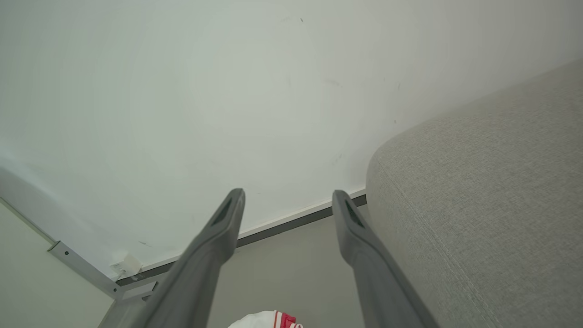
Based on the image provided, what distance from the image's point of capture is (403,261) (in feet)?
0.98

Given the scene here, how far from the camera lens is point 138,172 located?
726 mm

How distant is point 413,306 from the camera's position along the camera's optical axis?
5.7cm

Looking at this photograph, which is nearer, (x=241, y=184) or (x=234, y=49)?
(x=234, y=49)

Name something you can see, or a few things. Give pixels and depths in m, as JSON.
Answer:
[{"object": "seat", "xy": [492, 191], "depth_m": 0.228}]

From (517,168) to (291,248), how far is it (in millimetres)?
657

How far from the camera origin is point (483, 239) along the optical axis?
20.4cm

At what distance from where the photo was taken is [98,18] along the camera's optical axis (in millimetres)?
507

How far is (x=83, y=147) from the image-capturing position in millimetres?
678

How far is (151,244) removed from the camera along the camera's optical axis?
90.0 cm

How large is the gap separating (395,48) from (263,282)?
767 millimetres

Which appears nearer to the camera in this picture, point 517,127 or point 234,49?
point 517,127

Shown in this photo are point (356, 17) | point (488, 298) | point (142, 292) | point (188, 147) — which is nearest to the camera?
point (488, 298)

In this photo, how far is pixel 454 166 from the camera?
0.28 m

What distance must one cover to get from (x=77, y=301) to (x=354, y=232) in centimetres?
105.6

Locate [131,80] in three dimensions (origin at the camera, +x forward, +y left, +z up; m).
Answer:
(0.583, 0.432, 0.272)

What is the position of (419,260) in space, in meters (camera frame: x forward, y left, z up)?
(0.261, -0.153, -0.095)

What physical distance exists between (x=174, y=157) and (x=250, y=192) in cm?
26.5
